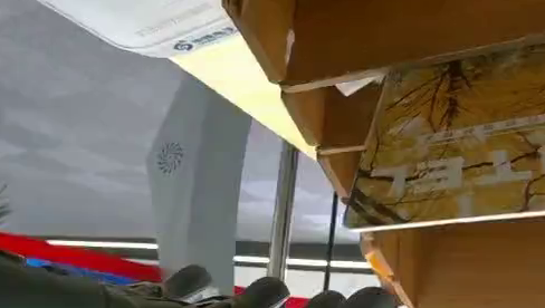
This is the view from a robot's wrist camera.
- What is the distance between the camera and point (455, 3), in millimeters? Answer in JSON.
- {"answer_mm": 121}
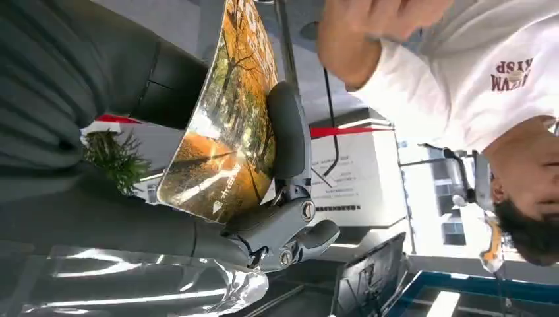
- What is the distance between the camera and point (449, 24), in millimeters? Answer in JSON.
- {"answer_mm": 686}
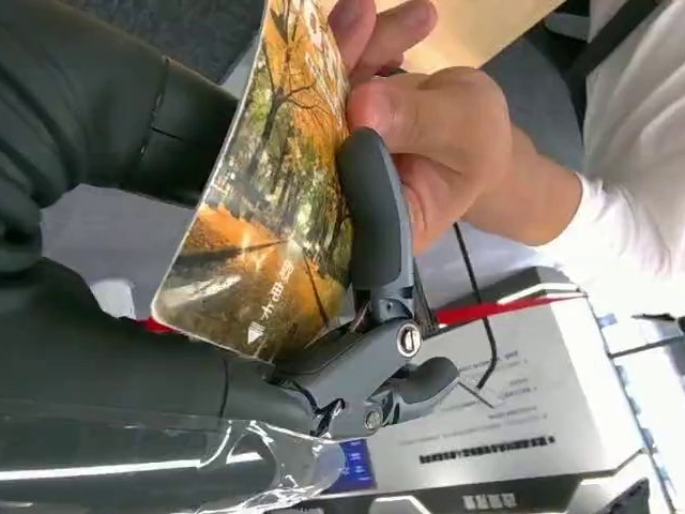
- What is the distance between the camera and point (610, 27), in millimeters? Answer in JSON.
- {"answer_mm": 586}
